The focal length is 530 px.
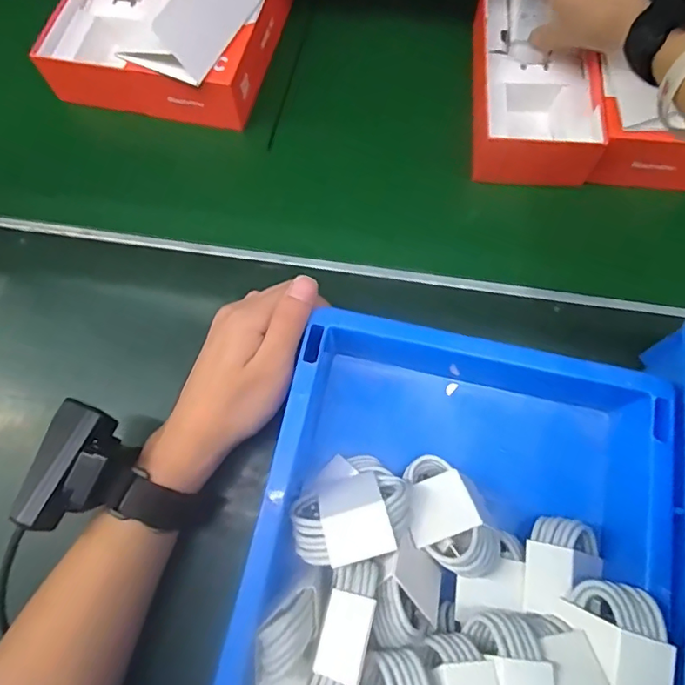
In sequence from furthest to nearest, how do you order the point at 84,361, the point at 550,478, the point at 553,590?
1. the point at 84,361
2. the point at 550,478
3. the point at 553,590

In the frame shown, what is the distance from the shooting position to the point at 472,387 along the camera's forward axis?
14.10 inches

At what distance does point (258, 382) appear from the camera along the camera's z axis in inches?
12.34

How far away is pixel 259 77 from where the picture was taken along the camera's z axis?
1.506 feet

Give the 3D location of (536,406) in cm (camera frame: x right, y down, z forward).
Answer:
(12.8, 4.1, 35.7)

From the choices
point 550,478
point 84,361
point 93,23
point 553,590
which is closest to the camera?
point 553,590

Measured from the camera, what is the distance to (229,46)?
407 mm

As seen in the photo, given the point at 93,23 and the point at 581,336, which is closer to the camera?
the point at 581,336

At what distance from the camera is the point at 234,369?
0.311 m

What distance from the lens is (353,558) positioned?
28.3 cm

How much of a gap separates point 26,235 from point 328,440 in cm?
29.3

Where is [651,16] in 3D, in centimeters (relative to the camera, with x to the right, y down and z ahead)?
(17.4, -18.4, 28.4)

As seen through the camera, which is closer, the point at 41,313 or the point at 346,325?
the point at 346,325

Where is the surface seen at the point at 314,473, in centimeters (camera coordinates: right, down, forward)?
(-1.8, 8.0, 33.9)

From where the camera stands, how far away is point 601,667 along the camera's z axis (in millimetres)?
260

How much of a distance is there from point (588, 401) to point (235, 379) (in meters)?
0.221

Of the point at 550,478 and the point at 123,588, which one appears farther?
the point at 550,478

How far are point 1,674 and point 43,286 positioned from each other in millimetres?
245

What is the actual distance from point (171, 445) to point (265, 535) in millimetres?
78

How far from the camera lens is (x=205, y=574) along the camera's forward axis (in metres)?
0.366

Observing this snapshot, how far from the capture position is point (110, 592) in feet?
0.985

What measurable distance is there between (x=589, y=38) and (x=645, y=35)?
5.3cm

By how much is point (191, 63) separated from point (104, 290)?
187 millimetres
